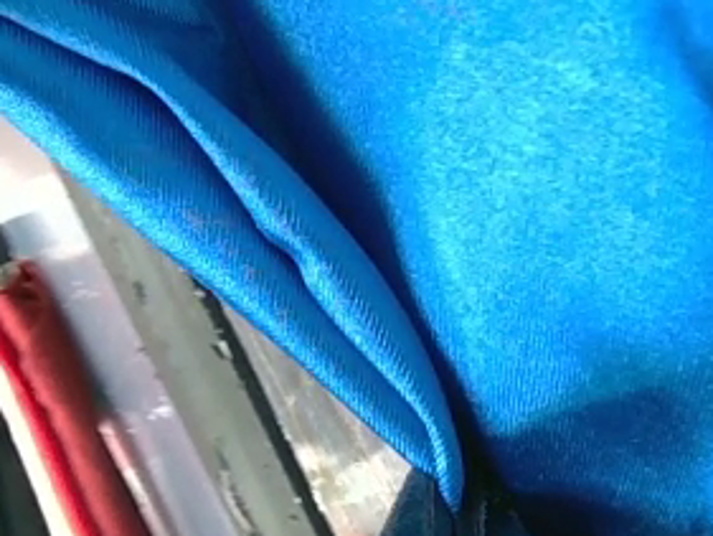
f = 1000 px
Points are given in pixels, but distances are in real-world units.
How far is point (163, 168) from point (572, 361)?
about 6.4 cm
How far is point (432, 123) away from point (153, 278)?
about 22.3 cm
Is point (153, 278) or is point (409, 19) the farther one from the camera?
point (153, 278)
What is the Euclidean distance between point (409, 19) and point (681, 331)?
about 4.7 cm
